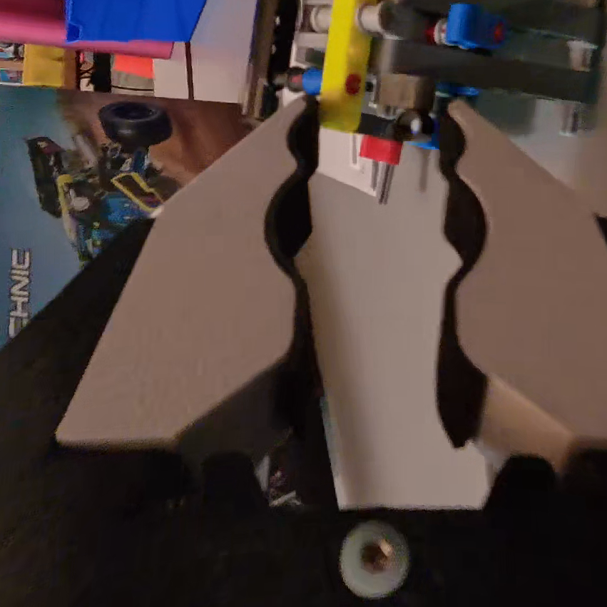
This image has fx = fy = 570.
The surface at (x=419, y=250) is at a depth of 21.1 centimeters.
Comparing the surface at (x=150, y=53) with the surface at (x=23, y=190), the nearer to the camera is the surface at (x=23, y=190).
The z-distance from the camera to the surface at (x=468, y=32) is 11.1 centimeters.
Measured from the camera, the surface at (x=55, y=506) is 6.8 centimeters away.
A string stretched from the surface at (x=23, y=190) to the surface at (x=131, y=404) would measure 25.1 centimeters.
